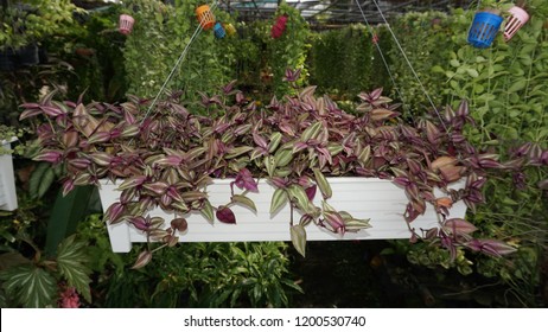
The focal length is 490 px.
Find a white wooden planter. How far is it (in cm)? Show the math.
Location: (278, 224)
Opposite edges: (110, 228), (463, 206)
Apparent size = √((463 − 110)² + (228 − 206)²) = 354 px
Real size ≈ 62.9 cm
Distance from the camera = focal length × real size / apparent size = 490 × 62.9 / 354 = 87.1 cm
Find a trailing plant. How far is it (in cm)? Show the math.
Location: (274, 155)
Opposite edges: (43, 145), (541, 166)
Apparent size = √((541 − 43)² + (166 − 145)²) = 498 px
Real size ≈ 88.8 cm
Distance from the camera = focal length × real size / apparent size = 490 × 88.8 / 498 = 87.4 cm
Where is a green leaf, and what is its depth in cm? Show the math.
Location: (75, 266)
Opposite edges: (67, 237), (88, 301)
Apparent size = √((88 − 67)² + (301 − 237)²) = 67 px
Real size ≈ 14.7 cm
Distance from the camera = focal length × real size / apparent size = 490 × 14.7 / 67 = 107.5 cm
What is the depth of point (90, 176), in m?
0.830
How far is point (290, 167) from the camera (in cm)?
85.7
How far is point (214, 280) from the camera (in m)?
1.341
